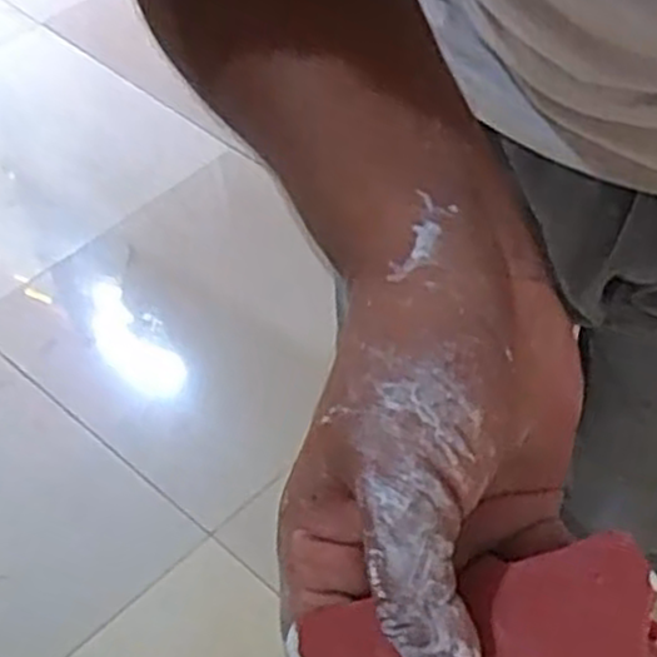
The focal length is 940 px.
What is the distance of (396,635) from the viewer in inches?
8.81

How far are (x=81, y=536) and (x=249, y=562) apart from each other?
0.389m

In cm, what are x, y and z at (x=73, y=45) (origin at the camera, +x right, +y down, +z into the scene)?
(-58.1, -62.4, 234.6)

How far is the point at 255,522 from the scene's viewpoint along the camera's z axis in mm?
1333

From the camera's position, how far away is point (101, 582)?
1.541 metres

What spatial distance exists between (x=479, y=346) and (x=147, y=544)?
4.780ft

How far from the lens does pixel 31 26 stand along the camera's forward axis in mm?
2405

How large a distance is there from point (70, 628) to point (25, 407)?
37.2cm

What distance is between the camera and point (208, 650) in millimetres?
1219

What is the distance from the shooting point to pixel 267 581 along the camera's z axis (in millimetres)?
1292

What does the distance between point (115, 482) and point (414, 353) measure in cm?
145.2

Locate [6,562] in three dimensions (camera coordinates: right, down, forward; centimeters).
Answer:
(-50.8, 37.3, 146.3)

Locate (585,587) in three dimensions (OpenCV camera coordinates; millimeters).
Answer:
(64, 64, 224)

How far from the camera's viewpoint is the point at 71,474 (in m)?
1.581

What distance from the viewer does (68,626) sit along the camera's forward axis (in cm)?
148.4

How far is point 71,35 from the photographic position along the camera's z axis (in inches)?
93.07
